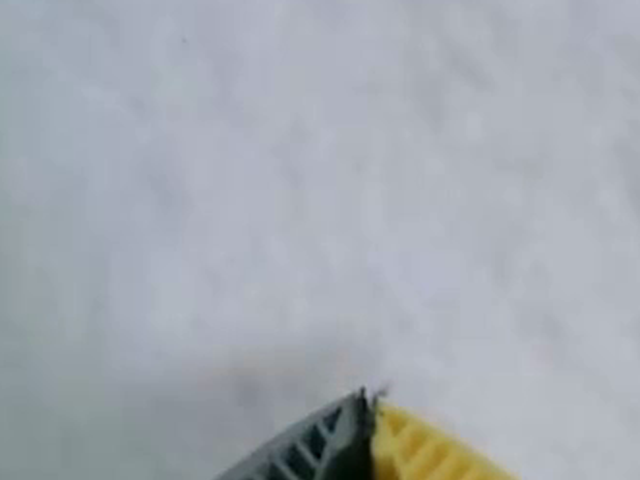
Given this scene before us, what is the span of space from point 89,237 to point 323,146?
39 millimetres

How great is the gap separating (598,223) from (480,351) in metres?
0.027

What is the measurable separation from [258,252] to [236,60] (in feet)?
0.101

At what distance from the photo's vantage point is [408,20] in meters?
0.139

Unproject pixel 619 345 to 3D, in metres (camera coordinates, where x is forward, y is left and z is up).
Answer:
(0.128, -0.045, -0.016)

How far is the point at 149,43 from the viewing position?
0.145 metres

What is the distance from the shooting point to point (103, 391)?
0.139 metres

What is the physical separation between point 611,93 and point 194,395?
3.12 inches

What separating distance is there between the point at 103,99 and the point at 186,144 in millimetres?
15

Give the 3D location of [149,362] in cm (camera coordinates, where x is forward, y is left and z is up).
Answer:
(13.9, 2.6, -1.9)

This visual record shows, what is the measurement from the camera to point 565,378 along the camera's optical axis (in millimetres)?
128

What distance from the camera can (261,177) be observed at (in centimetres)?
13.9

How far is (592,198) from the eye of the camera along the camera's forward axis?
13.1 cm

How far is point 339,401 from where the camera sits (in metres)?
0.125

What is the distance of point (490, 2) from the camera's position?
0.137 meters

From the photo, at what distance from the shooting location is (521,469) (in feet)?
0.419

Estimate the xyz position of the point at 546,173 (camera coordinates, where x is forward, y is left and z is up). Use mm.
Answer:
(132, -35, 10)
